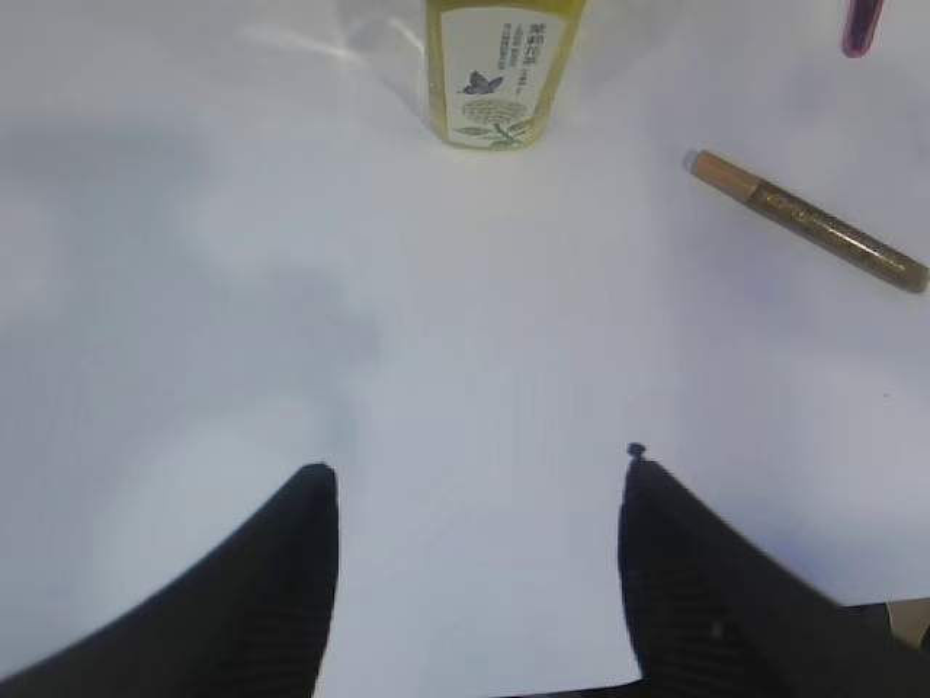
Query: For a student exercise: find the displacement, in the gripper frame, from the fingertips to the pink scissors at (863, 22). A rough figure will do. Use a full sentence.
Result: To land the fingertips on the pink scissors at (863, 22), translate the gripper 21 cm to the right, 9 cm up and 32 cm forward.
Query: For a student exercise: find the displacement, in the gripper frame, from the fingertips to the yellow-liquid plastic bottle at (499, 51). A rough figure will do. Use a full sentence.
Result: To land the fingertips on the yellow-liquid plastic bottle at (499, 51), translate the gripper 1 cm to the right, 7 cm up and 19 cm forward.
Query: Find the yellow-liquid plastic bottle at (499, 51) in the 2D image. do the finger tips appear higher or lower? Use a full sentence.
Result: The finger tips are lower in the 2D image.
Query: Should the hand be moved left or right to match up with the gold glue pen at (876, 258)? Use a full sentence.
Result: To reach the gold glue pen at (876, 258), the hand has to go right.
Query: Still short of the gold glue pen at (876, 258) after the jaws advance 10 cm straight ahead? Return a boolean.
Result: true
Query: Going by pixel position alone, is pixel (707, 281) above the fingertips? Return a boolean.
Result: True.
